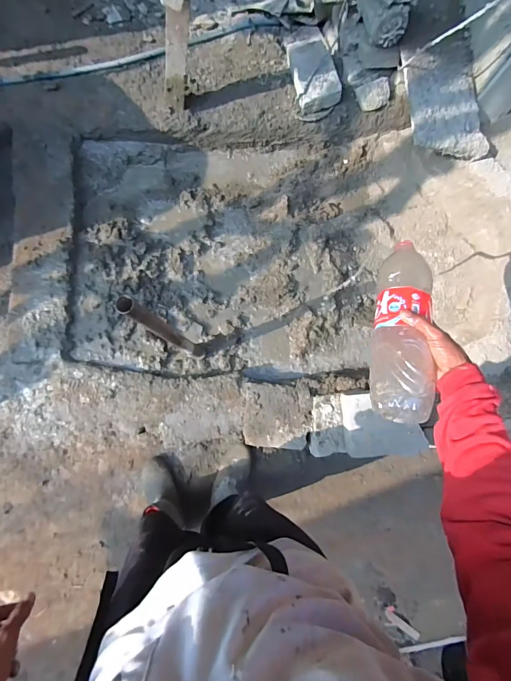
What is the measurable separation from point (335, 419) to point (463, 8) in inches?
60.97

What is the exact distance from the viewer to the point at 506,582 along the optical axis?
305 mm

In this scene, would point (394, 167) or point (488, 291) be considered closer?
point (488, 291)

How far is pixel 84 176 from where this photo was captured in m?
1.350

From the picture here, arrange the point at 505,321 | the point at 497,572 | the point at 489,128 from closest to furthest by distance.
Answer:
the point at 497,572
the point at 505,321
the point at 489,128

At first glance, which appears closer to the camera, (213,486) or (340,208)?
(213,486)

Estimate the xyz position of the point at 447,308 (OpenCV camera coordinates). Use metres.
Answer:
(0.723, -0.122, 1.375)

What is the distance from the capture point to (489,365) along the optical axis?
1275 mm

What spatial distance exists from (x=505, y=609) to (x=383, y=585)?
1232 mm

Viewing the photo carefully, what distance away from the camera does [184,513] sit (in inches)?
48.49

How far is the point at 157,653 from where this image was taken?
28.4 cm

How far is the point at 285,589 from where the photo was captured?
353mm

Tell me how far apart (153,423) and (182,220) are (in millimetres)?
752

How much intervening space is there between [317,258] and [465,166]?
0.599 meters

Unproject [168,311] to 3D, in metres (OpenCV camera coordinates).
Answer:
(-0.312, -0.104, 1.304)

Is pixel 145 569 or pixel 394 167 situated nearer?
pixel 145 569

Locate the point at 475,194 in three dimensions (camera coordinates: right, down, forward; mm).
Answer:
(758, -505, 1259)

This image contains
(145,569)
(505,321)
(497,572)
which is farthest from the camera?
(505,321)

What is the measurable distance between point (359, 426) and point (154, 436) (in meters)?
0.671

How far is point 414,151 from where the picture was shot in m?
1.423

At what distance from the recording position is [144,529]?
0.747 meters

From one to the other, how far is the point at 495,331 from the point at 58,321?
4.818 ft

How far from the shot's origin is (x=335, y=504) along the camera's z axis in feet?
4.321
